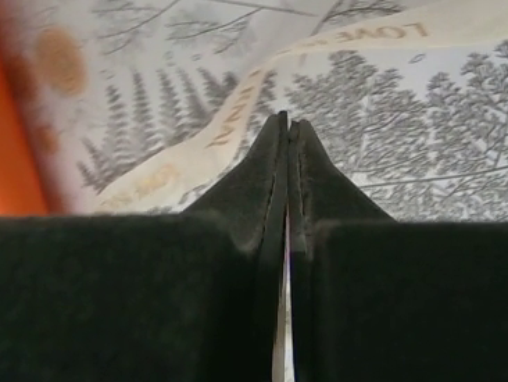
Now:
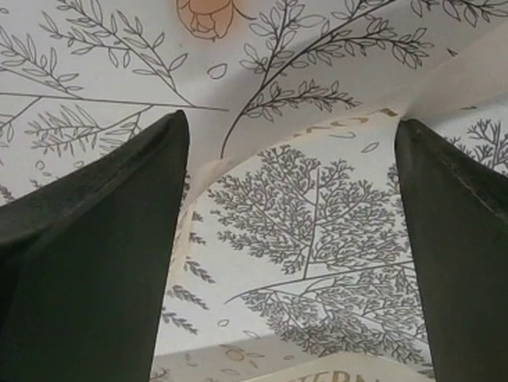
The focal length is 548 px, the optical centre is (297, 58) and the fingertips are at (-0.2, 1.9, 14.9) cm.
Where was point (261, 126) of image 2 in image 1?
[337, 31]
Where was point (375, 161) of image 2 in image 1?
[419, 72]
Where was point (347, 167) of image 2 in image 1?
[397, 76]
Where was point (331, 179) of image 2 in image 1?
[382, 87]
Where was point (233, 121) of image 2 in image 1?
[317, 26]
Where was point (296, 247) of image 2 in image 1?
[345, 154]
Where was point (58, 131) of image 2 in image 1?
[189, 26]
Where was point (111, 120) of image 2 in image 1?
[229, 18]
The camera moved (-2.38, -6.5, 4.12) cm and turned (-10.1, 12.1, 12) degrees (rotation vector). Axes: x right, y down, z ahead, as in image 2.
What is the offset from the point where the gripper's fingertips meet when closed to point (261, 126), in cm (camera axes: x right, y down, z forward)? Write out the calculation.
Same point in image 1: (337, 31)
Lens distortion: small
With the camera's turn undone = (337, 31) rotated by (10.1, -12.1, -12) degrees = (204, -64)
Shift in y = -64 − 126 = -190 px
Pixels from centre = -64 − 58 = -122 px
Depth = (focal length × move down − pixels from centre × move ahead) ÷ shift = (548 × (-6.5) − (-122) × 4.12) ÷ (-190) = (-3562 − (-502.64)) ÷ (-190) = -3059.36 ÷ (-190) = 16.1 cm
Right of the camera = (x − centre x) × depth ÷ focal length = (261 − 297) × 16.1 ÷ 548 = -1.1 cm
Down from the camera = (y − centre y) × depth ÷ focal length = (126 − 58) × 16.1 ÷ 548 = 2.0 cm
Offset = (right, down, depth) − fingertips = (-1.1, 2.0, 16.1) − (-0.2, 1.9, 14.9) = (-0.9, 0.1, 1.2) cm
Is that point where the fingertips would close? maybe
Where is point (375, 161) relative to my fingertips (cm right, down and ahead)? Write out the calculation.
Same point in image 1: (419, 72)
Lens distortion: small
With the camera's turn undone = (419, 72) rotated by (10.1, -12.1, -12) degrees = (293, -38)
Shift in y = -38 − 161 = -199 px
Pixels from centre = -38 − 58 = -96 px
Depth = (focal length × move down − pixels from centre × move ahead) ÷ shift = (548 × (-6.5) − (-96) × 4.12) ÷ (-199) = (-3562 − (-395.52)) ÷ (-199) = -3166.48 ÷ (-199) = 15.9 cm
Right of the camera = (x − centre x) × depth ÷ focal length = (375 − 297) × 15.9 ÷ 548 = 2.3 cm
Down from the camera = (y − centre y) × depth ÷ focal length = (161 − 58) × 15.9 ÷ 548 = 3.0 cm
Offset = (right, down, depth) − fingertips = (2.3, 3.0, 15.9) − (-0.2, 1.9, 14.9) = (2.5, 1.1, 1.0) cm
Is that point where the fingertips would close? maybe
